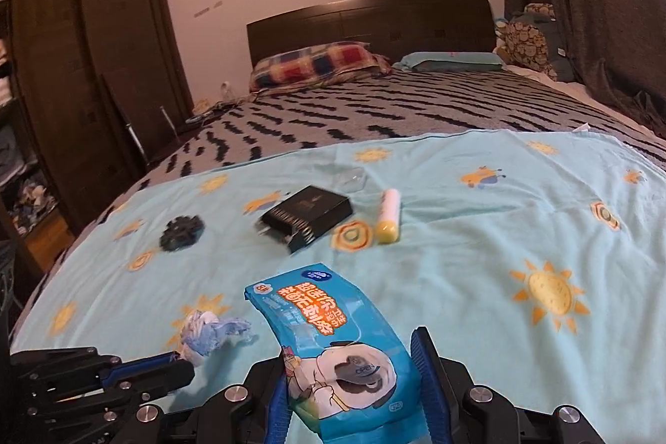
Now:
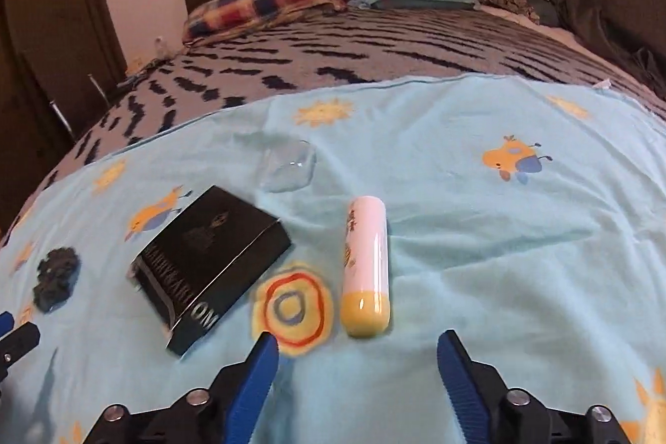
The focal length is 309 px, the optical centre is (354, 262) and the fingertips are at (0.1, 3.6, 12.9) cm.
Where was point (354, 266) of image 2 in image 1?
[383, 213]
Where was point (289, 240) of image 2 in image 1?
[352, 210]
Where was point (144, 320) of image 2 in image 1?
[265, 245]
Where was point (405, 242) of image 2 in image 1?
[409, 211]
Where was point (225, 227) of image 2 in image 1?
[320, 201]
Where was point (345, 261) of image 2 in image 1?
[379, 213]
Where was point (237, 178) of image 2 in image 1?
[320, 186]
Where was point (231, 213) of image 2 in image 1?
[323, 195]
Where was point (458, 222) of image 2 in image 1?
[437, 202]
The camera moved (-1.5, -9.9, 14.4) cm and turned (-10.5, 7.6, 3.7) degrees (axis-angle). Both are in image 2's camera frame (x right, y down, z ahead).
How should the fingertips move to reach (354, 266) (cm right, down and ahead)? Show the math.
In image 1: (383, 213)
Lens distortion: small
Without the rotation = (383, 213) rotated by (10.5, -7.6, -3.7) degrees = (337, 152)
Parallax in y = 152 - 266 = -114 px
Pixels from centre = 152 - 262 = -110 px
Depth = (focal length * move down - pixels from centre * move ahead) / parallax = (309 * (-9.9) - (-110) * 14.4) / (-114) = (-3059.1 - (-1584)) / (-114) = -1475.1 / (-114) = 12.9 cm
Right of the camera = (x - centre x) * depth / focal length = (354 - 354) * 12.9 / 309 = 0.0 cm
Down from the camera = (y - centre y) * depth / focal length = (266 - 262) * 12.9 / 309 = 0.2 cm
From the fingertips = (right, down, depth) - fingertips = (0.0, 0.2, 12.9) - (0.1, 3.6, 12.9) = (-0.1, -3.4, 0.0) cm
Between the fingers? no
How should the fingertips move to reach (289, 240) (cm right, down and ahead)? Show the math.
In image 1: (352, 210)
Lens distortion: small
Without the rotation = (352, 210) rotated by (10.5, -7.6, -3.7) degrees = (304, 150)
Parallax in y = 150 - 240 = -90 px
Pixels from centre = 150 - 262 = -112 px
Depth = (focal length * move down - pixels from centre * move ahead) / parallax = (309 * (-9.9) - (-112) * 14.4) / (-90) = (-3059.1 - (-1612.8)) / (-90) = -1446.3 / (-90) = 16.1 cm
Right of the camera = (x - centre x) * depth / focal length = (289 - 354) * 16.1 / 309 = -3.4 cm
Down from the camera = (y - centre y) * depth / focal length = (240 - 262) * 16.1 / 309 = -1.1 cm
From the fingertips = (right, down, depth) - fingertips = (-3.4, -1.1, 16.1) - (0.1, 3.6, 12.9) = (-3.5, -4.7, 3.2) cm
Between the fingers? no
